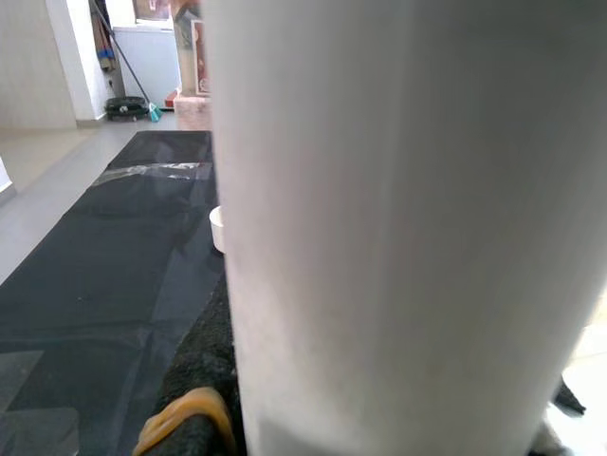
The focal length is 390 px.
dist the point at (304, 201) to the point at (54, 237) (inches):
18.1
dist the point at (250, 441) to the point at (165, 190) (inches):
19.7
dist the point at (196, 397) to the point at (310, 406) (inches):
0.7
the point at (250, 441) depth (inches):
2.7
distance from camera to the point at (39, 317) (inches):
12.4
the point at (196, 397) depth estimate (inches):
2.5
